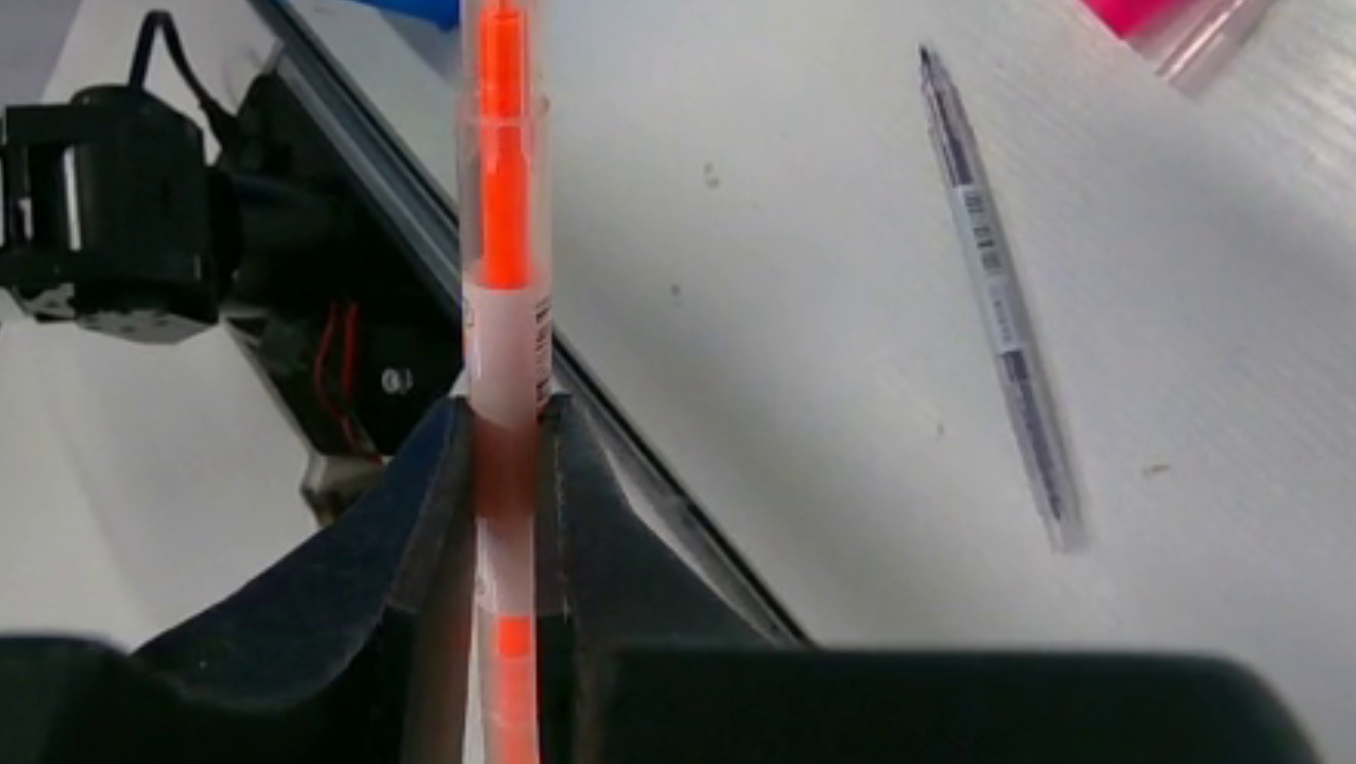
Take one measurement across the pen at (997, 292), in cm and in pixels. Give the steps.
Real span: about 14.6 cm
Endpoints: (927, 46), (1071, 550)
Apparent span = sqrt((1071 - 927)^2 + (550 - 46)^2) = 524 px
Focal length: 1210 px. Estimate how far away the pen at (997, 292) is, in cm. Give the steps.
Distance from the camera = focal length * real span / apparent span = 1210 * 14.6 / 524 = 33.7 cm
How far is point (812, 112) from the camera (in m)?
0.38
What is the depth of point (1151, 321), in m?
0.30
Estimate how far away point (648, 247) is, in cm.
42.1
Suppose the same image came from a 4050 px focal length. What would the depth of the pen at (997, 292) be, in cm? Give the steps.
Distance from the camera = focal length * real span / apparent span = 4050 * 14.6 / 524 = 112.8 cm
